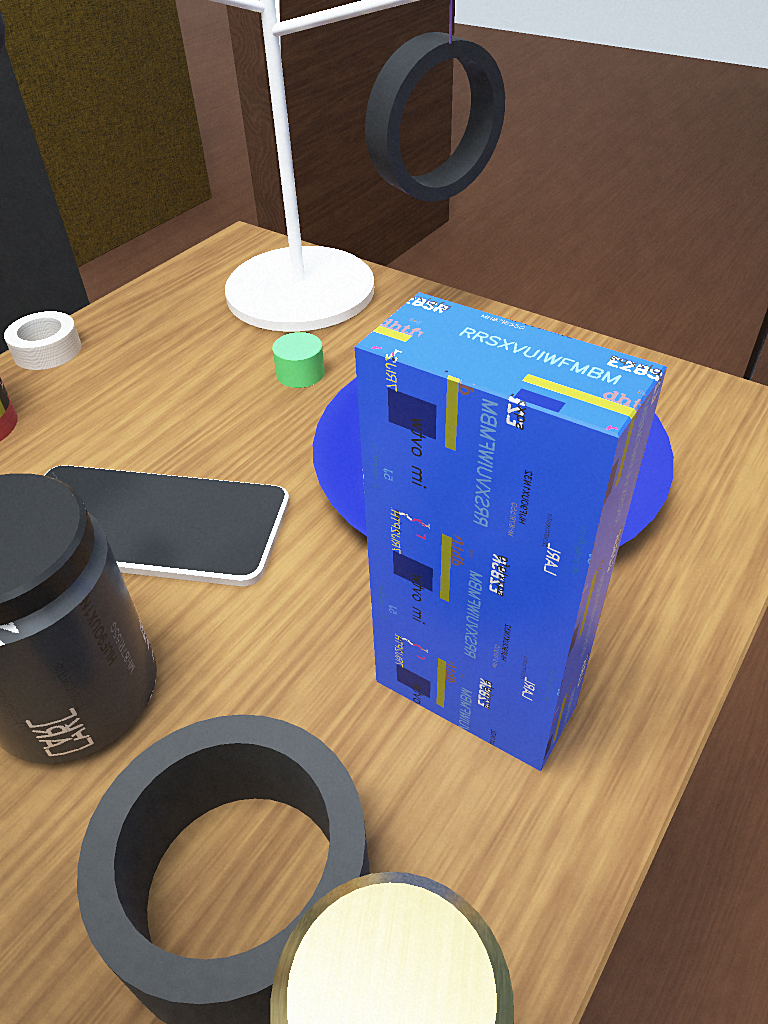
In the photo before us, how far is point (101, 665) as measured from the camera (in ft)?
1.071

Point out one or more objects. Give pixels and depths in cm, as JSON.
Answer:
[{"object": "box", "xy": [494, 511], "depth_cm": 25.7}, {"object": "phone", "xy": [182, 522], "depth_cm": 45.0}]

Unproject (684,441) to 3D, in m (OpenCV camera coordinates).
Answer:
(0.191, -0.045, 0.499)

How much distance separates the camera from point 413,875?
189 mm

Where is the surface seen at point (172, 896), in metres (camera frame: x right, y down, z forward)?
(-0.084, 0.153, 0.313)

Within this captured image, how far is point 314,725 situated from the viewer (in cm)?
36.5

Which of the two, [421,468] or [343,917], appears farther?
[421,468]

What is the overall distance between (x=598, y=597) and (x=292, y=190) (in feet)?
1.375

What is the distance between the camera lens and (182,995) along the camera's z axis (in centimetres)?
24.6

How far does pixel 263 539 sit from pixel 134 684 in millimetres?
115

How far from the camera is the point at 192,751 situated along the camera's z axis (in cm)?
30.4

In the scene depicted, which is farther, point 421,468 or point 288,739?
point 288,739

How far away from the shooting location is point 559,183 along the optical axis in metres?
2.895

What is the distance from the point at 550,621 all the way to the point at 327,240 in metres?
2.081

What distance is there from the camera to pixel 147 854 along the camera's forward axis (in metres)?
0.310

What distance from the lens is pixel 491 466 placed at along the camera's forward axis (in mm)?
245

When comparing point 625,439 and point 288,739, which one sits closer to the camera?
point 625,439

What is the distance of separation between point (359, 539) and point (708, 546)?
0.194 m
